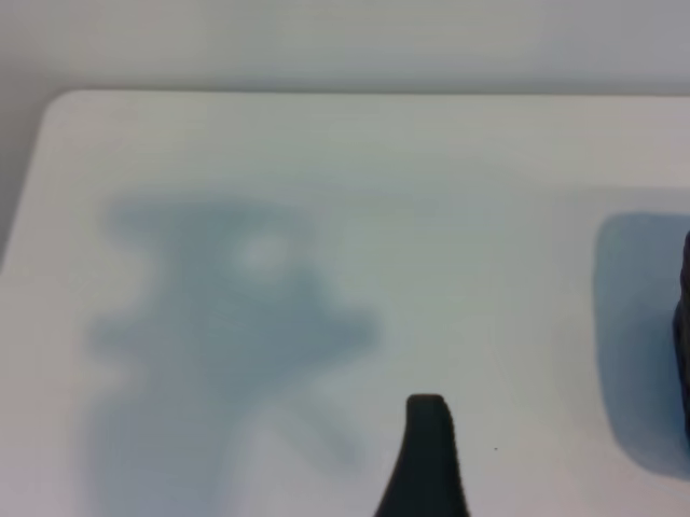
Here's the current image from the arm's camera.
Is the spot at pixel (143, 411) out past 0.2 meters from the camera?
yes
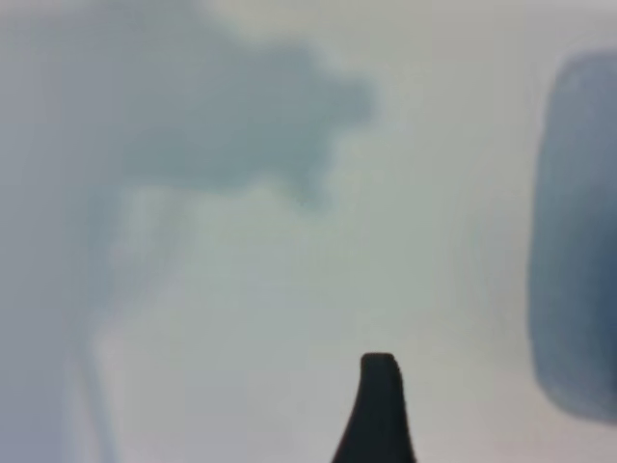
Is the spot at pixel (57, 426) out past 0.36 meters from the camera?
no
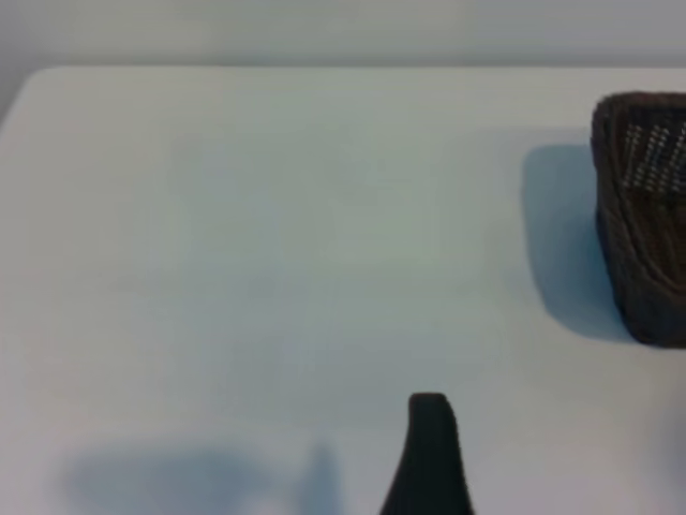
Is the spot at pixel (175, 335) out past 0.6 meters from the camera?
no
